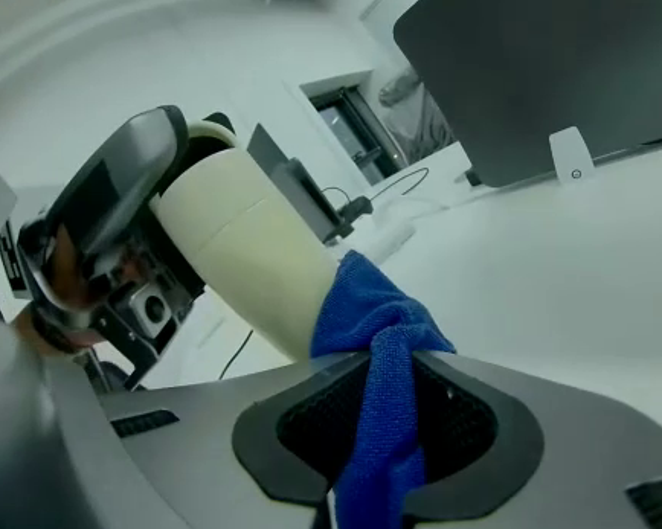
(1) What's the camera-distance offset of pixel column 305, row 110 beyond pixel column 496, row 317, in centimetres?
Solution: 156.0 cm
(2) Who is nearer to the camera, pixel column 192, row 113 or pixel column 241, row 351?
Solution: pixel column 241, row 351
(3) What distance is there between pixel column 527, row 229 and pixel column 305, row 110, in centimetres?
Solution: 200.5 cm
(4) Which is at less depth: pixel column 395, row 250 or pixel column 504, row 221?
Solution: pixel column 504, row 221
(5) Quick check: how far is pixel column 241, row 351 from pixel column 395, row 250, in centimetres?
Solution: 38.8 cm
(6) Guess how far pixel column 527, row 229 is from the lens. Report lengths in centimetres.
Solution: 16.8 cm
(7) how far pixel column 504, row 221 from pixel column 192, row 113
Report lengths in centimetres.
Solution: 184.3 cm
